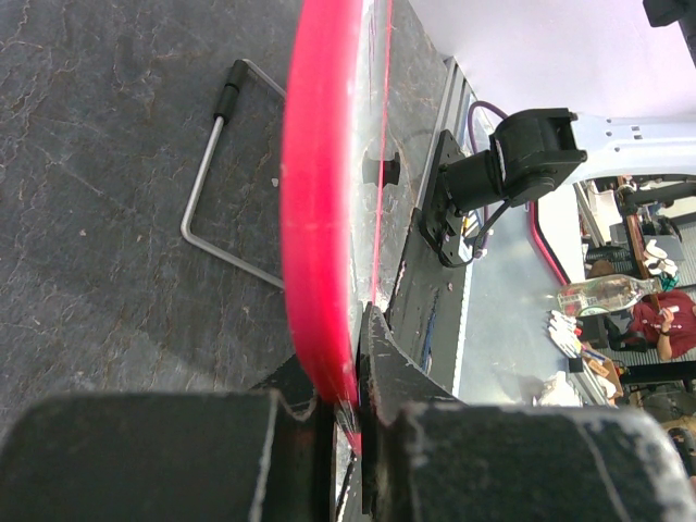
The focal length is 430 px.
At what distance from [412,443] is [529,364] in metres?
0.658

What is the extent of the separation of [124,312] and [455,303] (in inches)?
14.01

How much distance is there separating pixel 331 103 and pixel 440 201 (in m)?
0.452

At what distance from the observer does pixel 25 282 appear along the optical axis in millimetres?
176

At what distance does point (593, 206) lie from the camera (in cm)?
136.9

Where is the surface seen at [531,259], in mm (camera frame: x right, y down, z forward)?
(321, -5, 775)

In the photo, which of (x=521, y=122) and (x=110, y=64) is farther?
(x=521, y=122)

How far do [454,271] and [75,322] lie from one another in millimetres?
393

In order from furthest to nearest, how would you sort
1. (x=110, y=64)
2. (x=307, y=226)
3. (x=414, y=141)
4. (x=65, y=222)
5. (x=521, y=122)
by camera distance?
(x=414, y=141) > (x=521, y=122) > (x=110, y=64) > (x=65, y=222) > (x=307, y=226)

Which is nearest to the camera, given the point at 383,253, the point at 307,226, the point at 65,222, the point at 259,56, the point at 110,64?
the point at 307,226

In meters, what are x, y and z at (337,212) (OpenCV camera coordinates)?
(-0.002, -0.007, 0.061)

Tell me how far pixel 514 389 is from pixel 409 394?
54.4cm

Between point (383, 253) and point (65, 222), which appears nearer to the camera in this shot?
point (65, 222)

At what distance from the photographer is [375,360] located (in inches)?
3.87

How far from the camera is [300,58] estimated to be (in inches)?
2.49

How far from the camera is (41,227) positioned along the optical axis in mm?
185

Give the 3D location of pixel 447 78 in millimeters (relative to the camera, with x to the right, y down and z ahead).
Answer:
(145, -286, 663)

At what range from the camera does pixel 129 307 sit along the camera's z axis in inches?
8.13

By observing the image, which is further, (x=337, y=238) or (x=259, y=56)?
(x=259, y=56)

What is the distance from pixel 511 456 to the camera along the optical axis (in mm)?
35

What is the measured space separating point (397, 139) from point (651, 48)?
474mm

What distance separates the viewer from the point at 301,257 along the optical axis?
0.063 m

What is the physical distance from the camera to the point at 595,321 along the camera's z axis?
3.222m
